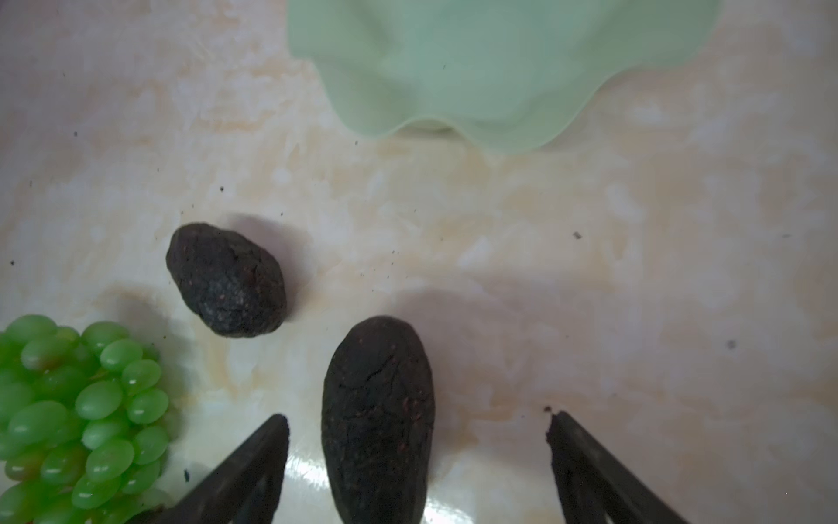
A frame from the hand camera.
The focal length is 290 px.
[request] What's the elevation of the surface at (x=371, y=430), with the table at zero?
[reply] Its height is 1.8 inches.
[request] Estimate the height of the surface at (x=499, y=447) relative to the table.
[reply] It's 0.0 inches up.
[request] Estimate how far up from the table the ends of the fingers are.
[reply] The drop is 2.8 inches.
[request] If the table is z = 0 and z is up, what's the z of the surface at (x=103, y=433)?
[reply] It's 1.4 inches up.
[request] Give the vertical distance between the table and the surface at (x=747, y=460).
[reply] It's 0.0 inches up.
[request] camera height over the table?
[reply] The camera is at 6.9 inches.
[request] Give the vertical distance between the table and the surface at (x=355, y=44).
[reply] Its height is 1.2 inches.
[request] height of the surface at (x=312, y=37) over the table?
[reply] Its height is 2.0 inches.
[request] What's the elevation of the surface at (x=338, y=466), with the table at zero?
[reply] It's 1.8 inches up.
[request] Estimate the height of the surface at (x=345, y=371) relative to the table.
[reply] It's 1.8 inches up.
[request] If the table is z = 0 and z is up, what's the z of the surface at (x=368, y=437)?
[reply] Its height is 1.8 inches.
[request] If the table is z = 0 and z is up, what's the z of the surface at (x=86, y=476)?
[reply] Its height is 1.4 inches.
